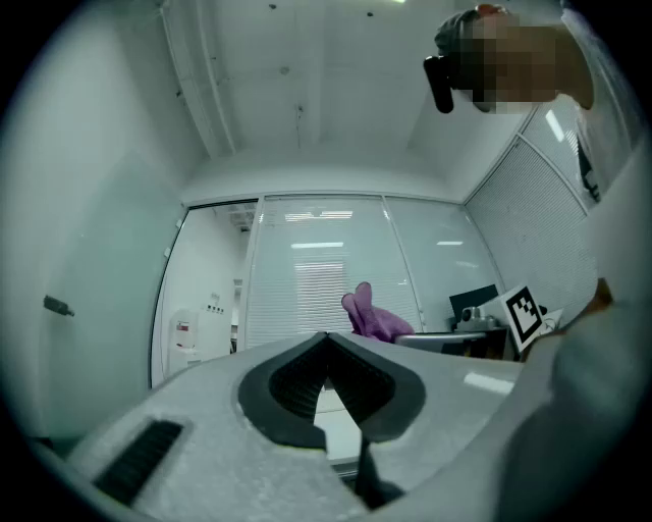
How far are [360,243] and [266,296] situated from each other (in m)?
0.852

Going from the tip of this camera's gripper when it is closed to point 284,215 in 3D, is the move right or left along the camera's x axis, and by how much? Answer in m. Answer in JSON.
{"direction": "left", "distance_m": 0.395}

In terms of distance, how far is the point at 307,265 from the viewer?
1158 mm

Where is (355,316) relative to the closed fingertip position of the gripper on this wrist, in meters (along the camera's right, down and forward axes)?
(0.025, 0.013, 0.059)

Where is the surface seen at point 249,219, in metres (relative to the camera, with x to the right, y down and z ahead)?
(-1.646, -0.834, 3.008)

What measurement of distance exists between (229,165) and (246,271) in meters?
1.617

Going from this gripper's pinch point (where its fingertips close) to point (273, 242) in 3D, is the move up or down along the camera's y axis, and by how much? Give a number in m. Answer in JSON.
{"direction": "up", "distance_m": 0.193}

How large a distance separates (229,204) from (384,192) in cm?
169.3

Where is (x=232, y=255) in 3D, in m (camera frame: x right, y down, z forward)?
(-2.002, -0.076, 2.983)

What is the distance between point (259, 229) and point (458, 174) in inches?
103.90

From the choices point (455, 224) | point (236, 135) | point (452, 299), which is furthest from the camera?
point (236, 135)

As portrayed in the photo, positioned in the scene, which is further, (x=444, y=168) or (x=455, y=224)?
(x=444, y=168)

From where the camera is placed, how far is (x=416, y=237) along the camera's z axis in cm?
135.5

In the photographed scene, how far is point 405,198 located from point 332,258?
3.874ft

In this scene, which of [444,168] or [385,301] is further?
[444,168]

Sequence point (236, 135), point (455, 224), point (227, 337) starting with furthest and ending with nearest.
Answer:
point (227, 337) → point (236, 135) → point (455, 224)

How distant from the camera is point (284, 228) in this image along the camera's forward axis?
1.294 metres

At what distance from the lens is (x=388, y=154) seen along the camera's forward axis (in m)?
2.017

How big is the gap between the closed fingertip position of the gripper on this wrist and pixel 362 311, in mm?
61

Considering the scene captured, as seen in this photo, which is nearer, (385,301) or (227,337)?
(385,301)

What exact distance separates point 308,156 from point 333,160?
0.342 metres

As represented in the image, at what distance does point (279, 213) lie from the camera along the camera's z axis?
136.7cm

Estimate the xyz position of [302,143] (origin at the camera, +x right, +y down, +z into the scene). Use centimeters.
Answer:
(-36.2, -170.5, 193.5)

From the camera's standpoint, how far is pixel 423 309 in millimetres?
1042

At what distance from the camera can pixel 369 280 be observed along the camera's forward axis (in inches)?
44.75

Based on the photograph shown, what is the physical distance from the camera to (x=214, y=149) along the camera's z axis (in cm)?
159.9

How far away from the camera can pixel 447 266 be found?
123.8cm
